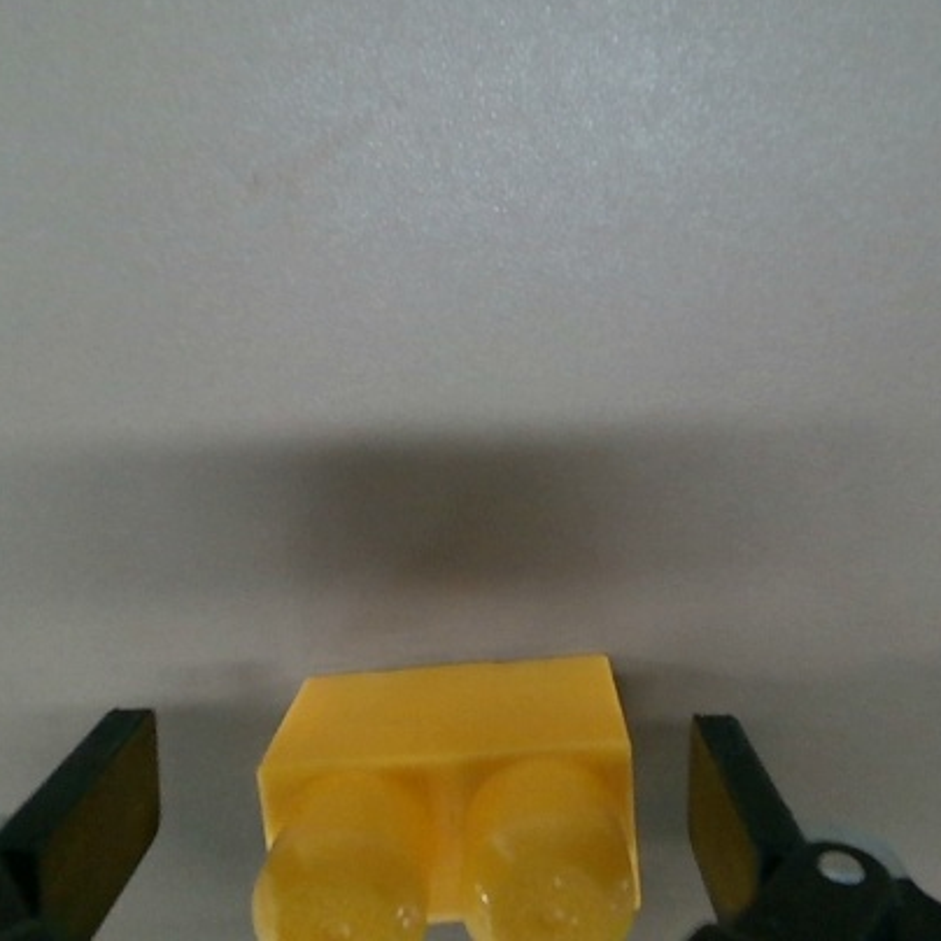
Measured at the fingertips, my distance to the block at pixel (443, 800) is 0.02 meters.
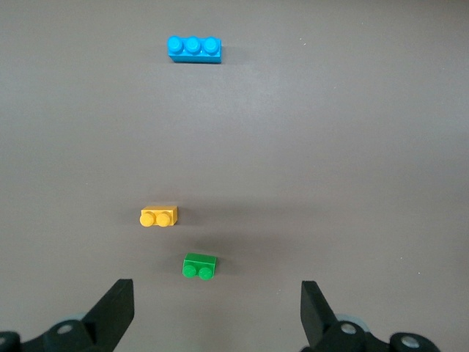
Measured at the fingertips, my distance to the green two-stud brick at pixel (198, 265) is 0.41 meters.
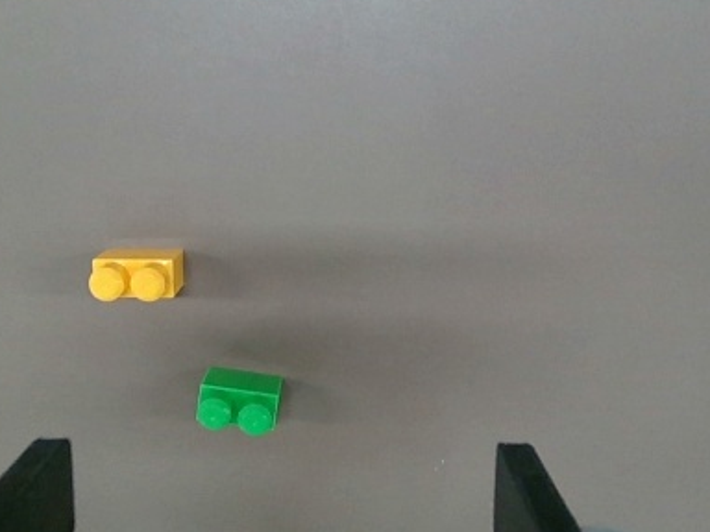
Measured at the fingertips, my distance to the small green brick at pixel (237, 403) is 0.41 meters.
